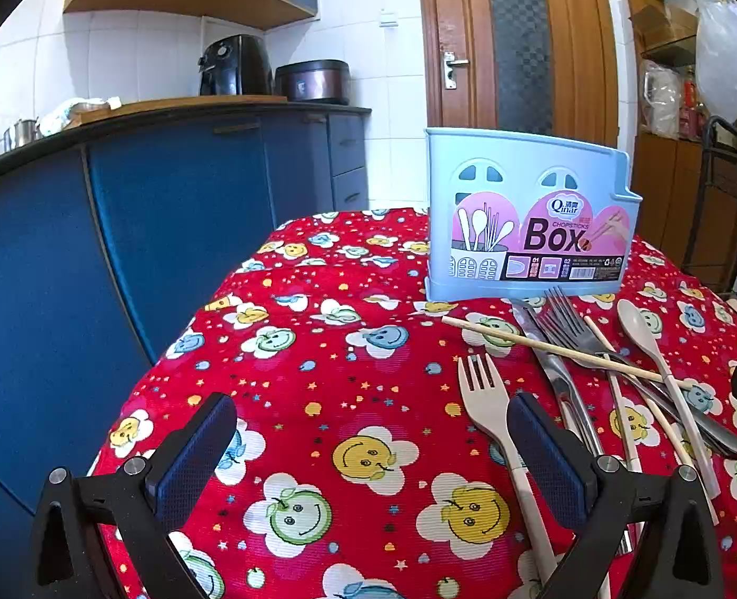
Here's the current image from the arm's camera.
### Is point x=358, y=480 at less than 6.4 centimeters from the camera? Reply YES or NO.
NO

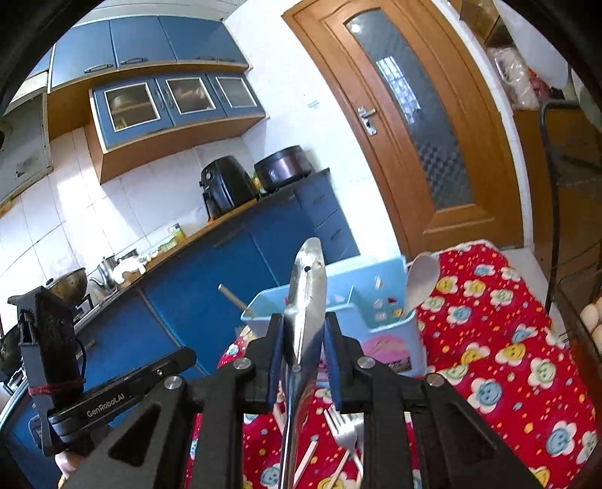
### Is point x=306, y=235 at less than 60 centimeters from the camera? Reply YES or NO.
NO

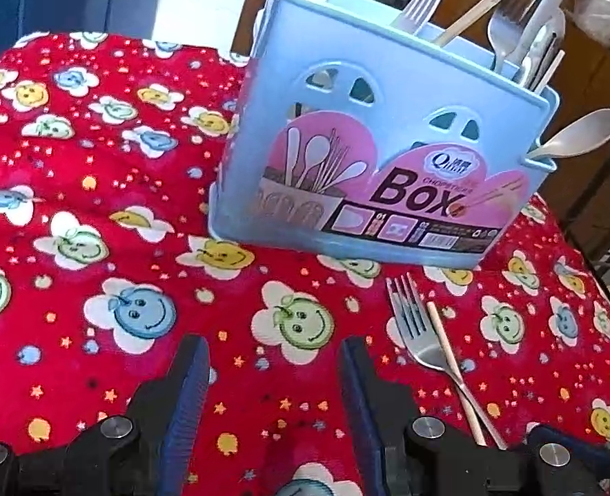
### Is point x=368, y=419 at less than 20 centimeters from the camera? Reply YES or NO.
YES

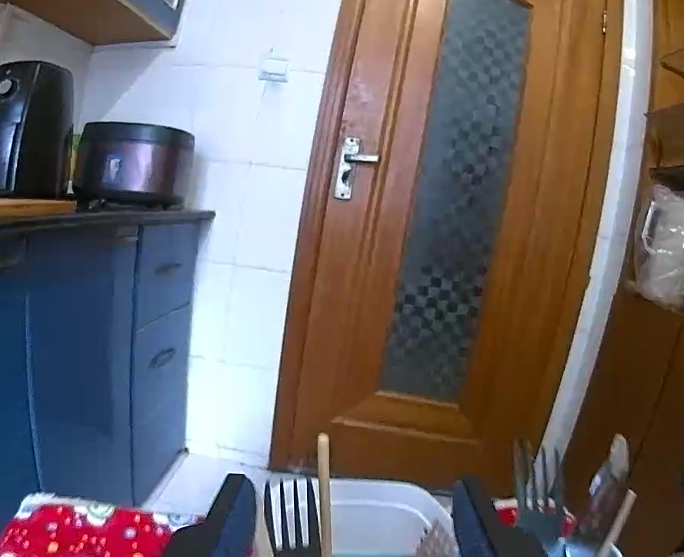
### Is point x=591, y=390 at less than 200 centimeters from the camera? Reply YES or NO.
YES

